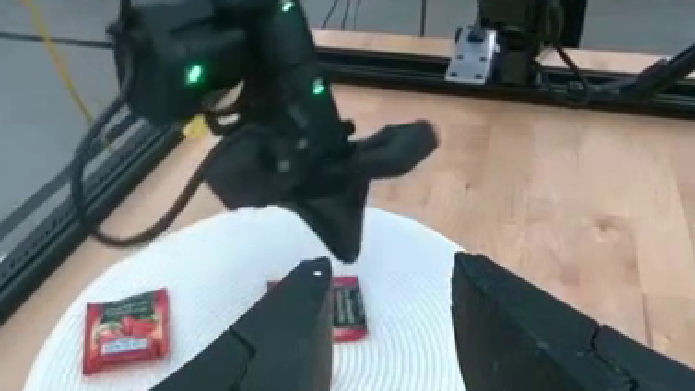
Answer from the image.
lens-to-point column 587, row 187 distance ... 60.6 cm
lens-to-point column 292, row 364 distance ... 6.8 cm
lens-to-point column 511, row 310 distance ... 8.1 cm
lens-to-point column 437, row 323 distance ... 47.2 cm
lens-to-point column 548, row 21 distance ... 71.9 cm
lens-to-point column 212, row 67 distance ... 33.8 cm
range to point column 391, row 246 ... 54.6 cm
